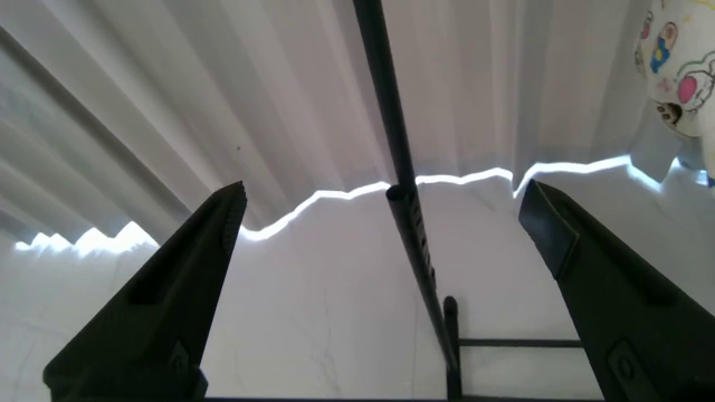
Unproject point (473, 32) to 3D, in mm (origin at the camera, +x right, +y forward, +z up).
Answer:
(260, 798, 380)

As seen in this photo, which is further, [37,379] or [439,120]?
[37,379]

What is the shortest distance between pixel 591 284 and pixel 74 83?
43.94 inches

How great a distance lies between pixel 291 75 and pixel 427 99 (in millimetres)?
357

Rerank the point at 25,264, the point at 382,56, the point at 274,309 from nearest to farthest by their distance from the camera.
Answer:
the point at 382,56
the point at 274,309
the point at 25,264

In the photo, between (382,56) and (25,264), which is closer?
(382,56)

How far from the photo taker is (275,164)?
3.892ft

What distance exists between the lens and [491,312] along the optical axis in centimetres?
99.3

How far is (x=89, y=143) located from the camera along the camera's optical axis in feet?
3.391

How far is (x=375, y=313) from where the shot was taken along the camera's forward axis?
106.6cm

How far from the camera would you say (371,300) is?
109.4 centimetres

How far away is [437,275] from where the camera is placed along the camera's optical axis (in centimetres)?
108.5

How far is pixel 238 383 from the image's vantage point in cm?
105.8

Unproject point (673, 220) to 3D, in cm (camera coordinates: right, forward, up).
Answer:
(87.8, 99.8, -4.1)

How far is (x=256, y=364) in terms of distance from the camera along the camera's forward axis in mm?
1074

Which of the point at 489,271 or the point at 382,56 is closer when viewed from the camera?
the point at 382,56

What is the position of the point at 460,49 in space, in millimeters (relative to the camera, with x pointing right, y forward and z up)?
(243, 832, 357)

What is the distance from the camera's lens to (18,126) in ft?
3.270

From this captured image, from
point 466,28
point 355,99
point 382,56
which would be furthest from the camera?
point 355,99

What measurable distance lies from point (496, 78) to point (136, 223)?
50.28 inches

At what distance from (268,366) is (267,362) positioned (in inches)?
0.53

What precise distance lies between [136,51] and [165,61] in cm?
6.1

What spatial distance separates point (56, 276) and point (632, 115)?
2091 mm
